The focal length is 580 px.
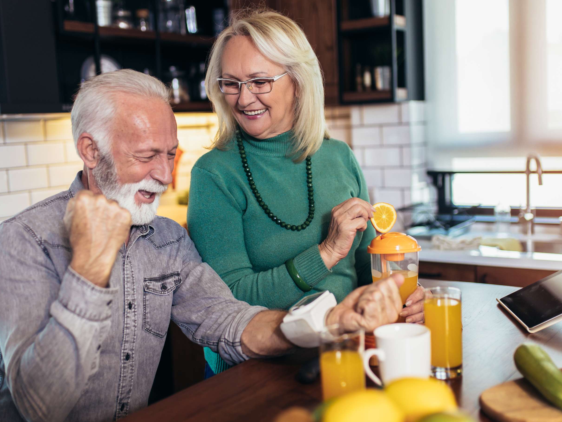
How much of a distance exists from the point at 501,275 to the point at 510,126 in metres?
1.11

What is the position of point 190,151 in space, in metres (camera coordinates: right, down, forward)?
(-0.57, -0.38, 3.67)

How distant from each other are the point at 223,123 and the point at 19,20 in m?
1.30

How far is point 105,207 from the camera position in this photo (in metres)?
1.10

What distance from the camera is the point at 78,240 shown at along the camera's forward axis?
1.09 metres

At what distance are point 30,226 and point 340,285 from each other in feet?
2.68

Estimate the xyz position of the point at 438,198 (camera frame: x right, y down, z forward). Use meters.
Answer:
(0.95, -0.08, 3.54)

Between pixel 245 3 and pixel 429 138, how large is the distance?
4.50ft

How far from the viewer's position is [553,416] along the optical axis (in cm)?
88

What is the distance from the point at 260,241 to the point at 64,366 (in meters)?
0.65

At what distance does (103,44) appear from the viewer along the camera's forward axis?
305 cm

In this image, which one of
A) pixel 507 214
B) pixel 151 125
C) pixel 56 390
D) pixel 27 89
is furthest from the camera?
pixel 507 214

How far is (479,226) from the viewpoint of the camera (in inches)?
127

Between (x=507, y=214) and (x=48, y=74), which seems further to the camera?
(x=507, y=214)

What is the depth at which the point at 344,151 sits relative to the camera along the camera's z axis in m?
1.85

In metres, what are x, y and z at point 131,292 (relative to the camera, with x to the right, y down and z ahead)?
(-0.35, 0.19, 1.37)

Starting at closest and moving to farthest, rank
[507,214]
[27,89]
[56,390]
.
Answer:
1. [56,390]
2. [27,89]
3. [507,214]

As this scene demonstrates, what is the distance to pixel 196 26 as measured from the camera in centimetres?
336

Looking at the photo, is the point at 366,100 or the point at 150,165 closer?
the point at 150,165

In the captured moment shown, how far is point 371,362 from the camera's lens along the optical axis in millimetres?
1131

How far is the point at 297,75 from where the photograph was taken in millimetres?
1682

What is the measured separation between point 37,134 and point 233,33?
5.15 ft
